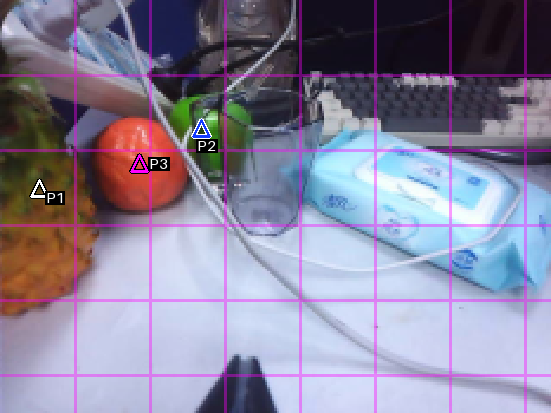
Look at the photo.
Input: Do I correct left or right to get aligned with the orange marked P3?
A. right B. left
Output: B. left
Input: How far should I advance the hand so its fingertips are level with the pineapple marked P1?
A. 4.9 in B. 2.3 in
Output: A. 4.9 in
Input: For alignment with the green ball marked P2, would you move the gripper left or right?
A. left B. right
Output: A. left
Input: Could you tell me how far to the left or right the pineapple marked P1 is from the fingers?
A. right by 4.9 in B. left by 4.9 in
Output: B. left by 4.9 in
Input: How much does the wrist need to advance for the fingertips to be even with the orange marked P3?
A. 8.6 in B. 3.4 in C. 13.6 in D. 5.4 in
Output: A. 8.6 in
